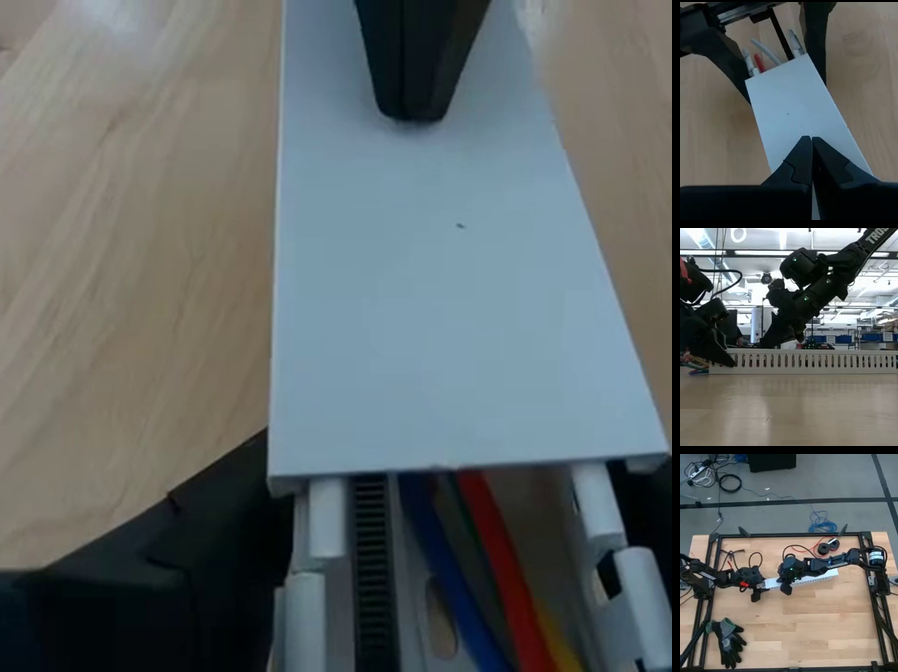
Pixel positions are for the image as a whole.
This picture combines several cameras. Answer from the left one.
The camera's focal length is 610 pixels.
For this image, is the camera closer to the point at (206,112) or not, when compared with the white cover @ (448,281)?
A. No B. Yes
A

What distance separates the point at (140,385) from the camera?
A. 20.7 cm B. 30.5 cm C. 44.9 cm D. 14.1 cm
D

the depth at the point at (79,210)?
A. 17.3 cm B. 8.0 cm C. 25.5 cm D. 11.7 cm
A

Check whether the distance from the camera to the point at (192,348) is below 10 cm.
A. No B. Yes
A

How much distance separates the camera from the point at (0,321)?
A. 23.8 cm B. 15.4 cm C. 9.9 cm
B

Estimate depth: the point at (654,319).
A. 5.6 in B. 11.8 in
A

